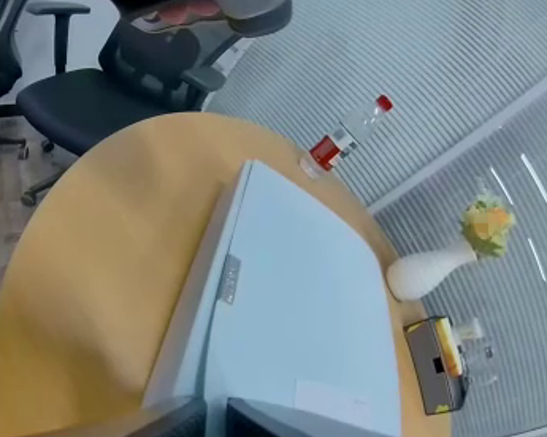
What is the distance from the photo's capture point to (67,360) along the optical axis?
0.088 meters

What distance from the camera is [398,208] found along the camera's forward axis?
0.899 meters

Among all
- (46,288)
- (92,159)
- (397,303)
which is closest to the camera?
(46,288)

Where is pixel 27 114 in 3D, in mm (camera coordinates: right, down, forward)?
(-702, -378, 497)

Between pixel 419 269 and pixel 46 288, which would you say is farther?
pixel 419 269

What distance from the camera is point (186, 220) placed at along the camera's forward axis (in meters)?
0.225

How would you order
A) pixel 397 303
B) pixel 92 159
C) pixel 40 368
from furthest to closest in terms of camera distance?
pixel 397 303 → pixel 92 159 → pixel 40 368

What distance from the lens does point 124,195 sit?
19.1cm

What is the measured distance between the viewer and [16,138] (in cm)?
78.0

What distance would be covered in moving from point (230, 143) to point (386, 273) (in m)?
0.470

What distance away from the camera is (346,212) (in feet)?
1.998

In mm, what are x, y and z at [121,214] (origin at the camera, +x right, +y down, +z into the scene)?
(-126, -9, 177)

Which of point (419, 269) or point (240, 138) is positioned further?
point (419, 269)

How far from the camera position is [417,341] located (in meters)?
0.449

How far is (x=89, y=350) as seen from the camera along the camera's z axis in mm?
101

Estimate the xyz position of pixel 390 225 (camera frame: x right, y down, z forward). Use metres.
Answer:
(0.447, 0.013, 0.915)

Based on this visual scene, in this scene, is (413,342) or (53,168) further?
(53,168)

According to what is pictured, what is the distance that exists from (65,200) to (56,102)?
765 millimetres

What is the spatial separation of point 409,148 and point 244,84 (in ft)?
2.791

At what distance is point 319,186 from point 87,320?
535mm

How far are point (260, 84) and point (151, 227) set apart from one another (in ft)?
3.983

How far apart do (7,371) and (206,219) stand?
213mm

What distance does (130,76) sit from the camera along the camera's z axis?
2.787 ft
